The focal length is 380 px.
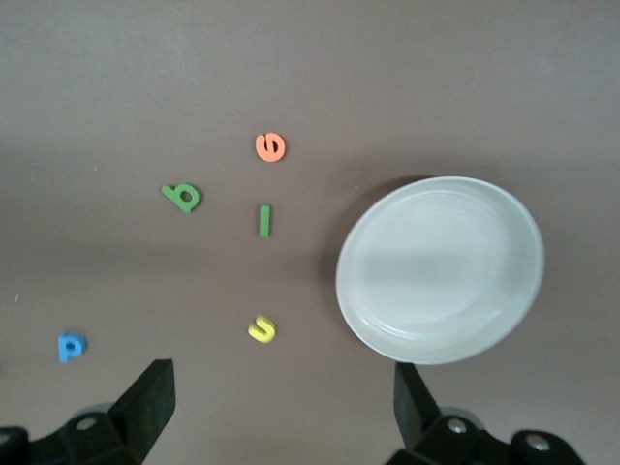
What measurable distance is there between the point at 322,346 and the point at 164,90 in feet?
0.981

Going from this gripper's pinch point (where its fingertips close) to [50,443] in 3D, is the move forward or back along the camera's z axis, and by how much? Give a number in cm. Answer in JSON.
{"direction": "back", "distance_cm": 6.0}

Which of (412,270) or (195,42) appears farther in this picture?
(412,270)

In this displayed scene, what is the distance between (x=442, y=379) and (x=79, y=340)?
0.406 m

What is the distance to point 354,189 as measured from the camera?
0.356 metres

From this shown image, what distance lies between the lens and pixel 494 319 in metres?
0.387

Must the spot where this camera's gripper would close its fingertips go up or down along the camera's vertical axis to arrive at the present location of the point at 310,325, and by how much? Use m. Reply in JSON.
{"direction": "down", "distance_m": 0.038}

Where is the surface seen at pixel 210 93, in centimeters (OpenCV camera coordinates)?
(-8.9, -12.3, 32.8)

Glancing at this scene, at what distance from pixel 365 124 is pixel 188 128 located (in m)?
0.160

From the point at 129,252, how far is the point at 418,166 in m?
0.296

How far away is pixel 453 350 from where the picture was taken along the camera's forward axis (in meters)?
0.395

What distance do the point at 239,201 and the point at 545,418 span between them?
1.447ft

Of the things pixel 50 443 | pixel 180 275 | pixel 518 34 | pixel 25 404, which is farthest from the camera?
pixel 25 404

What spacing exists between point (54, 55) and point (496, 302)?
0.472 meters

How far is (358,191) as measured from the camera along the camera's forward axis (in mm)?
357

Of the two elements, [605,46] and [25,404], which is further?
[25,404]

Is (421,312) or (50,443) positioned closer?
(50,443)

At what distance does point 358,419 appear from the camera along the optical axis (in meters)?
0.447

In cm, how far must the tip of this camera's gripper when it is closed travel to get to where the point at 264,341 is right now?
24.9

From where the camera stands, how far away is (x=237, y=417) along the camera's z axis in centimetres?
44.5

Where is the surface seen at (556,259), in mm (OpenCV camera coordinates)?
(251, 26, 381)

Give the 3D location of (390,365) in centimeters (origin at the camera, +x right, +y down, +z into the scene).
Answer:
(8.9, 14.9, 42.2)

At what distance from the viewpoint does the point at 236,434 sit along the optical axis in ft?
1.489

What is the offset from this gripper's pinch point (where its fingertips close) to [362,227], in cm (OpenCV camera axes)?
(5.7, -6.6, 18.3)

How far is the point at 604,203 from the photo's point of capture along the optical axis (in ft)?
1.190

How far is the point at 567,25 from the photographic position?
0.313 metres

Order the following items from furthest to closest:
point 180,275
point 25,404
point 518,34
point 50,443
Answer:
point 25,404, point 180,275, point 518,34, point 50,443
